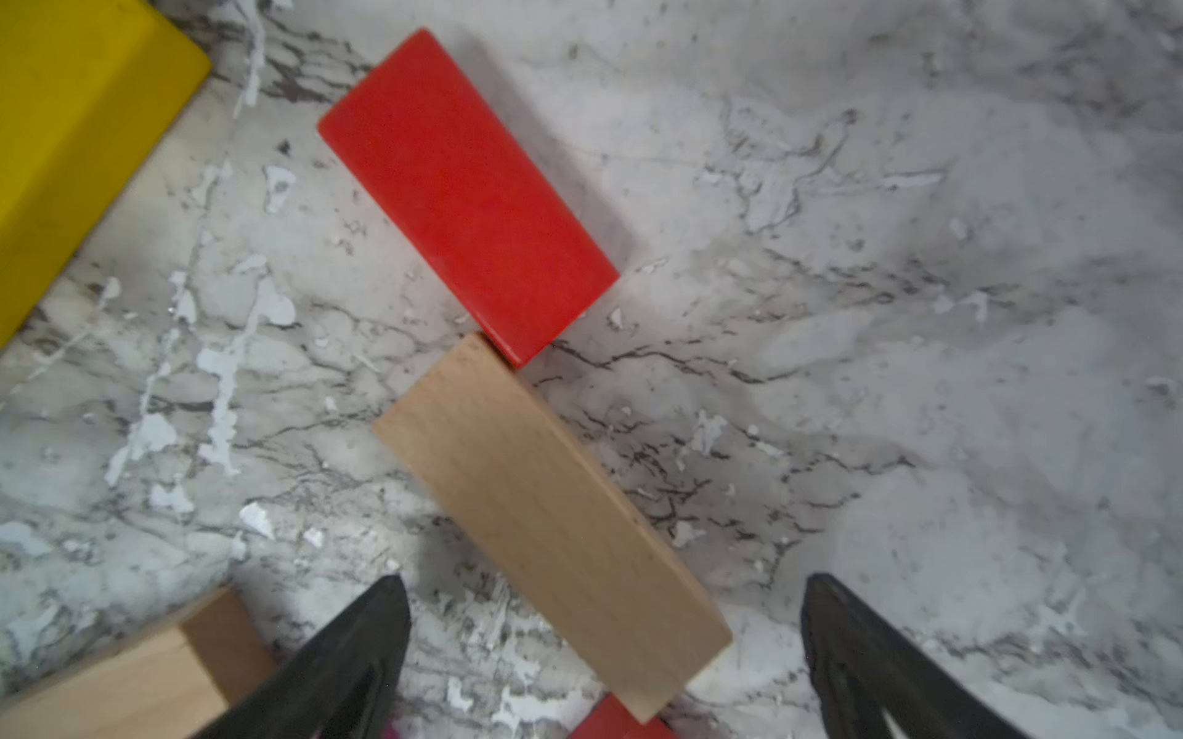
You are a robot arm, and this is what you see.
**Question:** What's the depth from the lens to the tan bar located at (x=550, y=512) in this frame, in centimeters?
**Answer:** I'd estimate 8.9 centimeters.

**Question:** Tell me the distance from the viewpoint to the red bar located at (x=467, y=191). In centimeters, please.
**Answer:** I'd estimate 8.4 centimeters.

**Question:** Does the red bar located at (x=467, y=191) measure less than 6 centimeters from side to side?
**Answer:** yep

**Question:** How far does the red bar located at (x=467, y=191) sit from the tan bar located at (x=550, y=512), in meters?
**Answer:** 0.065 meters

